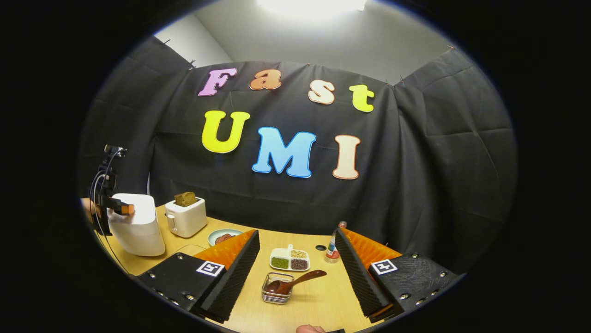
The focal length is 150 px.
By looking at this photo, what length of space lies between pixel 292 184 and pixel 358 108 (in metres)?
0.74

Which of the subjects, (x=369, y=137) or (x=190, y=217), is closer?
(x=190, y=217)

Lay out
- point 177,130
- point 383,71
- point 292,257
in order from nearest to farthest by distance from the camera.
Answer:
point 292,257 < point 177,130 < point 383,71

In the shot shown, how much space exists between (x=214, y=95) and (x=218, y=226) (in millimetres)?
994

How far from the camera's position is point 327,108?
88.7cm

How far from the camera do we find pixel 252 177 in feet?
2.78

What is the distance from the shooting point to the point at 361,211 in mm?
824

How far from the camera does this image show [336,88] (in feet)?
3.00

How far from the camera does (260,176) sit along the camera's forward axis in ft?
2.78

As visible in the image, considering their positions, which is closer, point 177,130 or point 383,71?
point 177,130

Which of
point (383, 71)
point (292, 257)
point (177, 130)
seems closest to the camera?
point (292, 257)

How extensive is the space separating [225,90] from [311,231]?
48.61 inches

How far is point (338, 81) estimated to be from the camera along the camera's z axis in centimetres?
92.7

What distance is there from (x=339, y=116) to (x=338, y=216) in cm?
71.6

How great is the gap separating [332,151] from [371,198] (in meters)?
0.40

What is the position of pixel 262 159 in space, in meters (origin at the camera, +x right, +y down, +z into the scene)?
(-0.203, -0.061, 0.850)

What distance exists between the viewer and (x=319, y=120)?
0.88 m

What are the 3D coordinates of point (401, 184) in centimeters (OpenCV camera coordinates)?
(58.4, 10.0, 68.6)

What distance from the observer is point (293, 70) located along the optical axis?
36.21 inches

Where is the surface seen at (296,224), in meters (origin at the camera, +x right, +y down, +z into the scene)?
(-0.004, 0.375, 0.839)

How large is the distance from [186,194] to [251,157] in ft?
1.47

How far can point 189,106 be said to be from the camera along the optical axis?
80.2 cm

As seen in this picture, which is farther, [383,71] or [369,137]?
[383,71]
